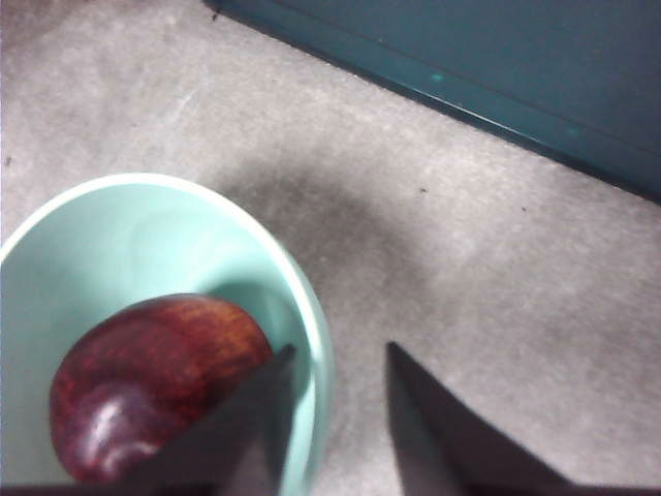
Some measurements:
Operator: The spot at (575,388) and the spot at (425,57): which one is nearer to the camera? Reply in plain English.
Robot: In the depth comparison of the spot at (575,388) and the spot at (425,57), the closer one is the spot at (575,388).
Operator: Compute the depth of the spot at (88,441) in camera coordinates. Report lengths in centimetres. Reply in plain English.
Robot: Looking through the camera, the spot at (88,441) is about 11.5 cm away.
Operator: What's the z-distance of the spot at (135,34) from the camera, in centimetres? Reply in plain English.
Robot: The distance between the lens and the spot at (135,34) is 21.0 cm.
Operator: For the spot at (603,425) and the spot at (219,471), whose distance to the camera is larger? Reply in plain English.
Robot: Of the two, the spot at (603,425) and the spot at (219,471), the farther is the spot at (603,425).
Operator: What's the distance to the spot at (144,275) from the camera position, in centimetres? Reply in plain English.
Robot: The camera sees the spot at (144,275) at a depth of 17.6 cm.
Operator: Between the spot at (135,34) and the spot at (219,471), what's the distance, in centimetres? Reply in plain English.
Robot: The distance from the spot at (135,34) to the spot at (219,471) is 20.4 cm.
